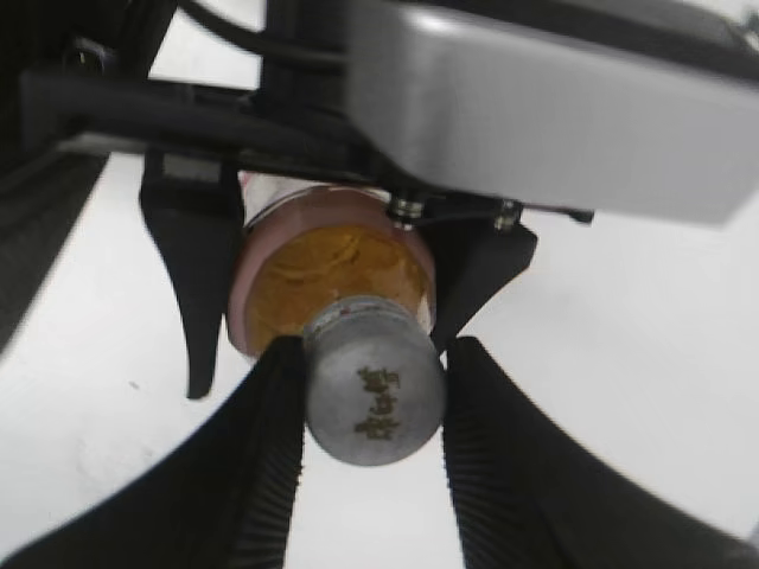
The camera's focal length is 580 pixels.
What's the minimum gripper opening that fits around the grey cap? Probably around 2.5 cm.
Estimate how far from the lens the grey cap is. I'd estimate 10.6 cm.
